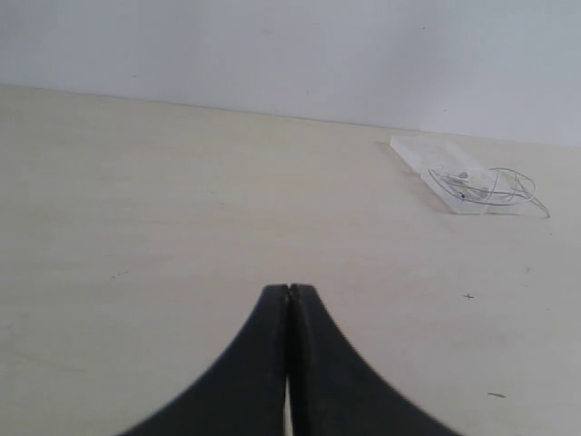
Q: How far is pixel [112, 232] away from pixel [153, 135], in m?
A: 0.200 metres
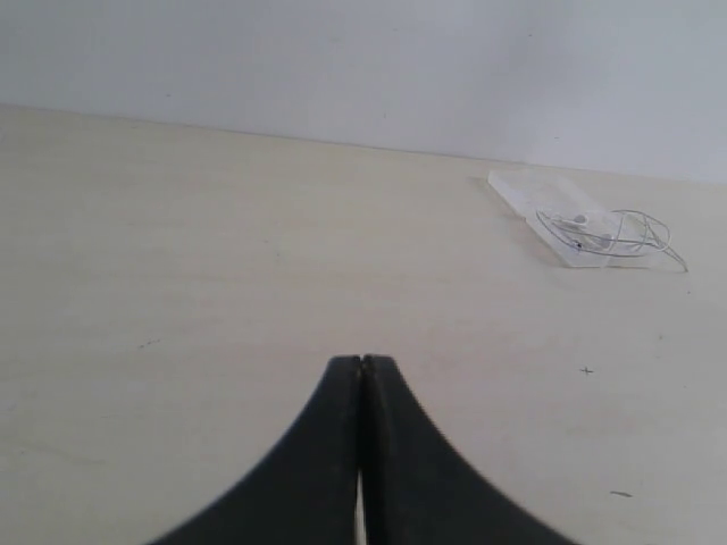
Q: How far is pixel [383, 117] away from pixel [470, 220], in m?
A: 0.189 metres
